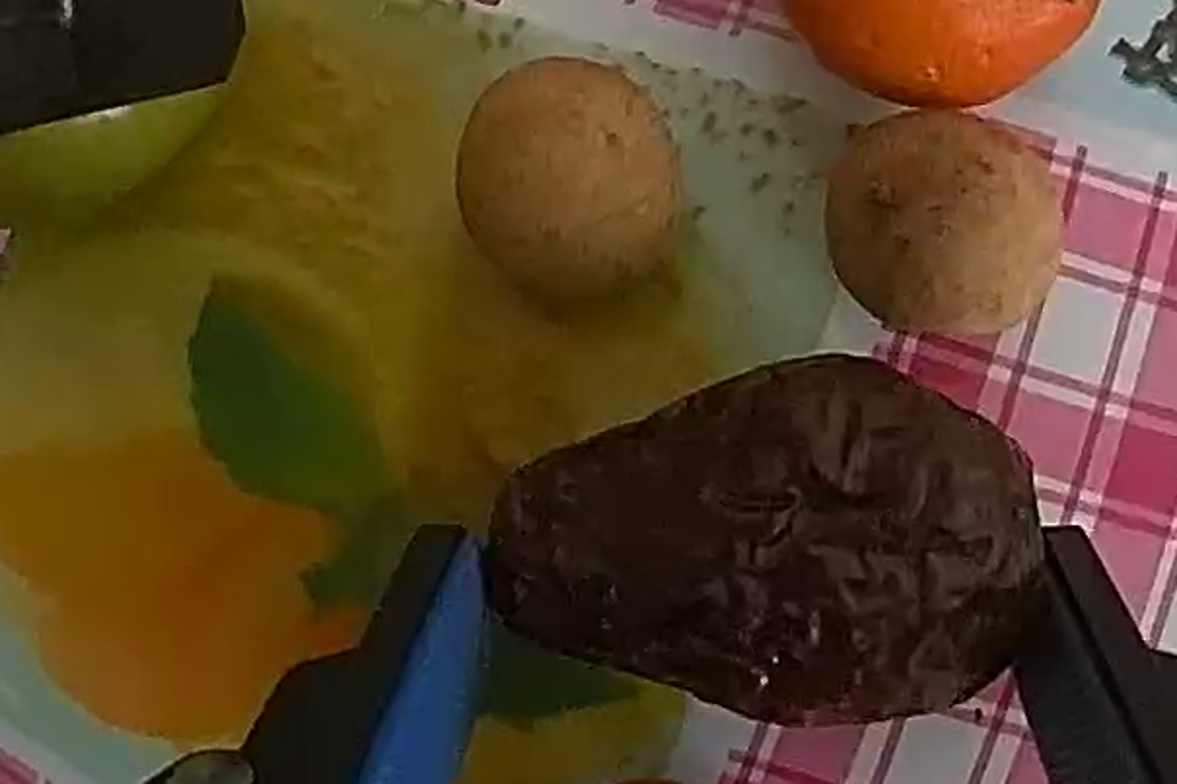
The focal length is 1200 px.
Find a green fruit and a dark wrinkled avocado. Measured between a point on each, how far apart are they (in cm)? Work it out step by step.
Green fruit: at (59, 170), depth ≈ 12.6 cm
Dark wrinkled avocado: at (816, 539), depth ≈ 9.7 cm
Difference across the image ≈ 9.4 cm
Depth difference = 12.6 − 9.7 = 2.9 cm
Distance = √(difference across the image² + depth difference²) = √(9.4² + 2.9²) = 9.8 cm
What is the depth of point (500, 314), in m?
0.14
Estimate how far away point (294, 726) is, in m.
0.08
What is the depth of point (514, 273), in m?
0.13
